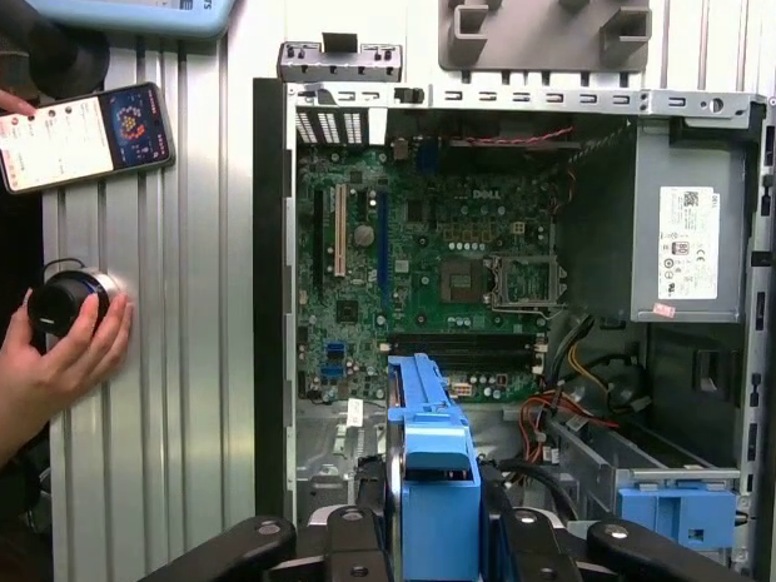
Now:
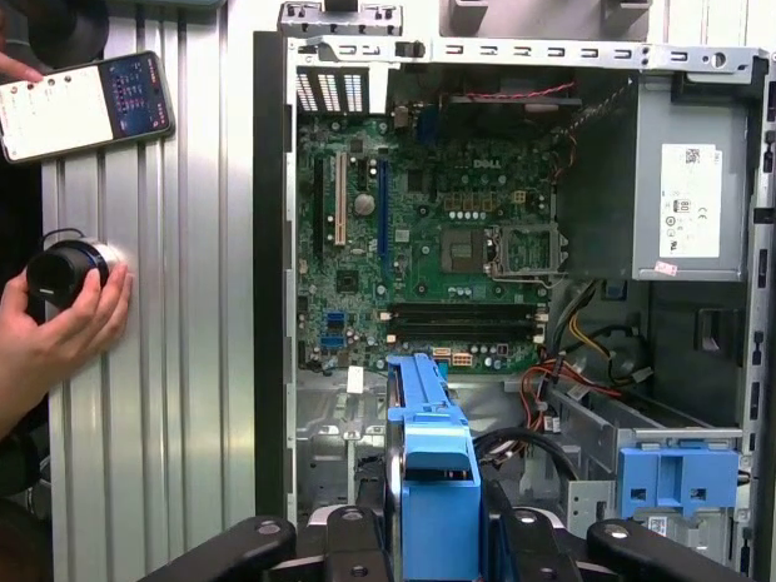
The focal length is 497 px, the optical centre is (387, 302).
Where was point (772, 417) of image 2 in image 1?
[770, 457]
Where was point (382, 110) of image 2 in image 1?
[381, 142]
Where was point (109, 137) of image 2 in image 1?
[110, 167]
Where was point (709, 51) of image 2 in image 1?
[706, 97]
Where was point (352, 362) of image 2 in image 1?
[351, 392]
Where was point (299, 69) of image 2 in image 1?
[299, 109]
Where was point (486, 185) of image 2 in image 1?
[485, 216]
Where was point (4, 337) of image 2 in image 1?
[6, 369]
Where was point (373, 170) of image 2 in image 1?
[373, 202]
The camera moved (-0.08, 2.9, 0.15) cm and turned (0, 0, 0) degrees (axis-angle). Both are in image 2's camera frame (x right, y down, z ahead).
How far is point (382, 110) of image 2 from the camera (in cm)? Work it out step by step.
In image 1: (381, 142)
Lens distortion: small
With the camera's turn undone = (381, 142) rotated by (0, 0, 0) degrees = (381, 142)
Shift in y = 142 − 110 = 32 px
Pixels from centre = 142 − 302 = -160 px
Depth = (focal length × move down − pixels from centre × move ahead) / shift = (497 × 2.9 − (-160) × 0.15) / 32 = (1441.3 − (-24)) / 32 = 1465.3 / 32 = 45.8 cm
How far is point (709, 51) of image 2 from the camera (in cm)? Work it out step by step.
In image 1: (706, 97)
Lens distortion: small
With the camera's turn undone = (706, 97) rotated by (0, 0, 0) degrees = (706, 97)
Shift in y = 97 − 51 = 46 px
Pixels from centre = 97 − 302 = -205 px
Depth = (focal length × move down − pixels from centre × move ahead) / shift = (497 × 2.9 − (-205) × 0.15) / 46 = (1441.3 − (-30.75)) / 46 = 1472.05 / 46 = 32.0 cm
